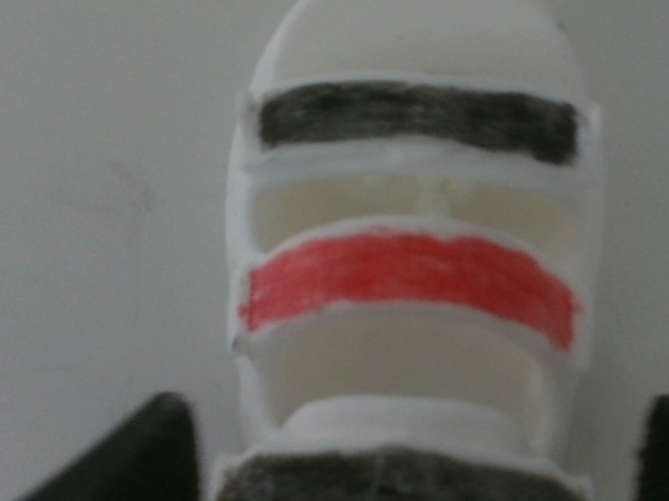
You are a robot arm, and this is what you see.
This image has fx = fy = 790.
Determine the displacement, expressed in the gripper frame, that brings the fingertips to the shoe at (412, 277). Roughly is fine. Left by 0 centimetres, then up by 3 centimetres, then back by 1 centimetre.
